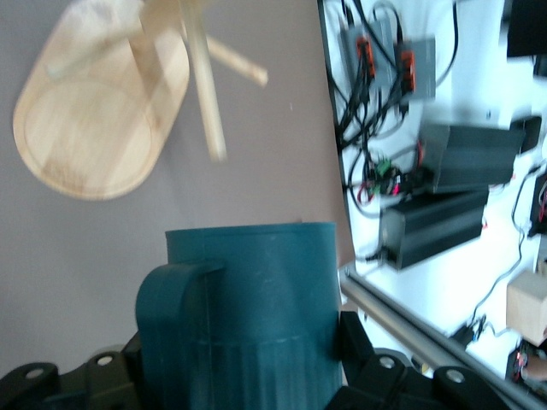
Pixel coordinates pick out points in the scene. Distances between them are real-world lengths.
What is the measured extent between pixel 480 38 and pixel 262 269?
0.710 meters

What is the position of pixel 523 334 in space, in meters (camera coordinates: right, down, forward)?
(0.782, 0.398, 1.039)

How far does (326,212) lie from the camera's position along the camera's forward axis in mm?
552

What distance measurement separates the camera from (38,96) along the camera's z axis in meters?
0.324

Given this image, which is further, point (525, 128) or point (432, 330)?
point (525, 128)

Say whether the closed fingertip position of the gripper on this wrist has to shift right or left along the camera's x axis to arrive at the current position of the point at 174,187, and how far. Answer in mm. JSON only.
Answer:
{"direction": "left", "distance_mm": 119}

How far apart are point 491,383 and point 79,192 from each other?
1.669 ft

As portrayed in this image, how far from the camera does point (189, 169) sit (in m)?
0.423

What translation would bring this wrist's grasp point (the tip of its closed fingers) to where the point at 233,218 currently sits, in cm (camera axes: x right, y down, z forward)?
(-5.1, -4.9, 31.2)

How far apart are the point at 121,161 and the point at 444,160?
0.512m

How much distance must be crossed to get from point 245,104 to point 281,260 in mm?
358

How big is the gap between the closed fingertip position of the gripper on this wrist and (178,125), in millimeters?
306

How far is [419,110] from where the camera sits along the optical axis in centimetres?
58.8

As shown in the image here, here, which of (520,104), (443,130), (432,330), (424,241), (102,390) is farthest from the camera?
(520,104)

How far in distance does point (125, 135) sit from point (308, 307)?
334mm

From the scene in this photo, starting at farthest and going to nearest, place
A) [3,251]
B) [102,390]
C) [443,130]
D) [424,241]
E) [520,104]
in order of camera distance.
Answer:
1. [520,104]
2. [424,241]
3. [443,130]
4. [3,251]
5. [102,390]

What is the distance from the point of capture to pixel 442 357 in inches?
16.93

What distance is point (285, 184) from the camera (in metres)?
0.499

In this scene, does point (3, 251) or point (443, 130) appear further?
point (443, 130)

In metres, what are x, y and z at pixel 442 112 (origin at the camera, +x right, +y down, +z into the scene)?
(0.312, -0.181, 0.618)

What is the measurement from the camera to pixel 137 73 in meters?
0.357

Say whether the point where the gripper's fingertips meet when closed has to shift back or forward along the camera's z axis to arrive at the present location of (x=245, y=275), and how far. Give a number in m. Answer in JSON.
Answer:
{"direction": "back", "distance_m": 0.057}

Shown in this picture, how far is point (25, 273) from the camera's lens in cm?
37.1

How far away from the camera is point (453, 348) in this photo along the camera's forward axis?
0.433m

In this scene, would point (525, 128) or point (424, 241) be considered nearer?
point (424, 241)

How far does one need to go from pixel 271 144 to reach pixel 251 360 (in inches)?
15.24

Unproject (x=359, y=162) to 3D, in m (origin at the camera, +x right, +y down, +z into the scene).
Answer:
(0.141, -0.078, 0.560)
